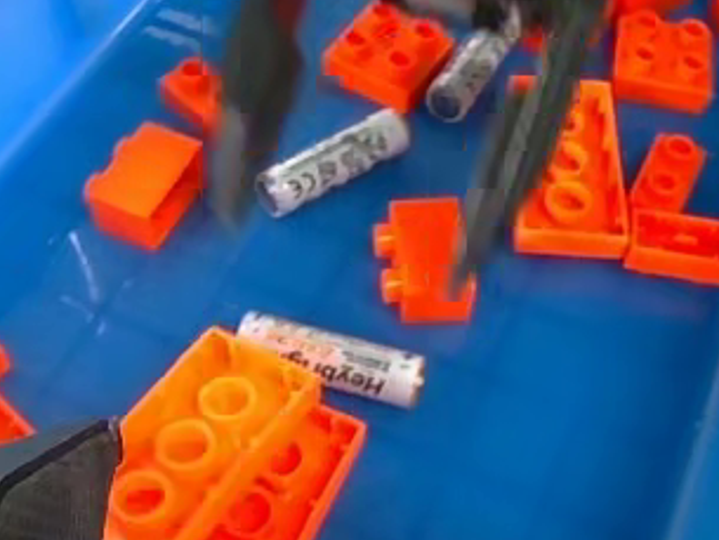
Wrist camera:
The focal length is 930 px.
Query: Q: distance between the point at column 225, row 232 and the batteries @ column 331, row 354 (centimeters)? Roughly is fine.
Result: I'd say 5 cm.
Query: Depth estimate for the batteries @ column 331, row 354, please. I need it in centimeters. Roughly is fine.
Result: 22 cm from the camera.
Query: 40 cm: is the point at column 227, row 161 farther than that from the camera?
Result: no
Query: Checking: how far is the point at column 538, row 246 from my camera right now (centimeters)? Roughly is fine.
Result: Estimated at 25 cm.
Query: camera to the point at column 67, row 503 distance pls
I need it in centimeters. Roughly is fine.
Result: 8 cm.
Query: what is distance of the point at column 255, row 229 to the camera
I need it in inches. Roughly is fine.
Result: I'd estimate 10 in.
